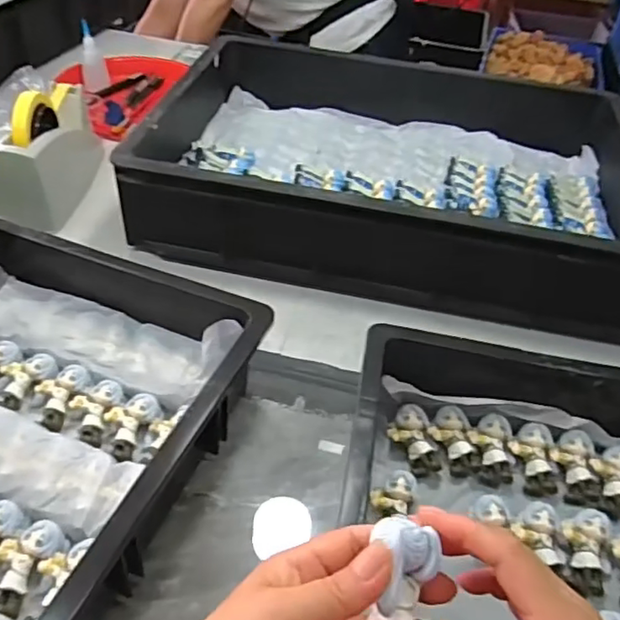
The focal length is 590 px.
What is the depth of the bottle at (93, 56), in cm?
93.7
